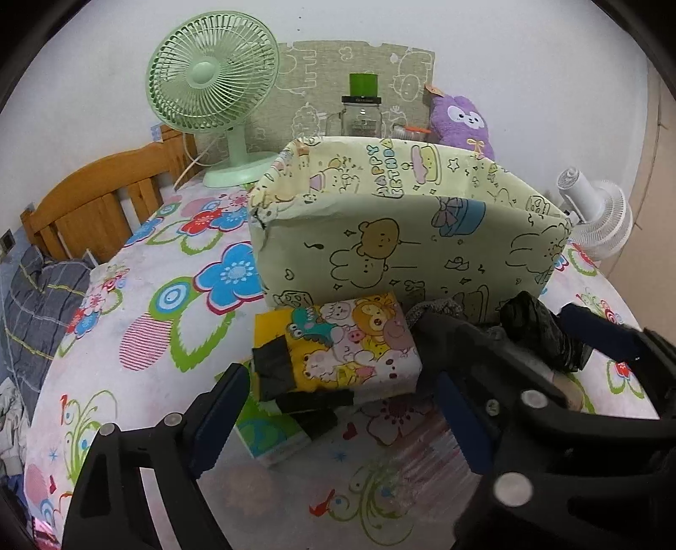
Prompt: Relative to the camera, is the point at 209,122 farther off than the cartoon tissue pack at 351,347? Write 1 for yes and 0 for no.
Response: 1

Prompt: Which one is closer to the lens, the point at 203,158 or the green pack at 271,436, in this image?
Response: green pack at 271,436

Prompt: How far away from the viewer does the point at 208,489 sit? (in mm) Just the number.
Response: 100

Prompt: i need the depth for the point at 428,413
(in mm) Just the number.
Response: 136

Prompt: What's the depth of the point at 293,383 in this frame? (in mm) Just the number.
Response: 104

Prompt: Give the depth of the point at 295,497 relative to the camera. (in mm) Just the number.
Response: 103

Prompt: Distance, the point at 483,218 to the cartoon tissue pack at 351,347? (in mm) Just the number.
Response: 91

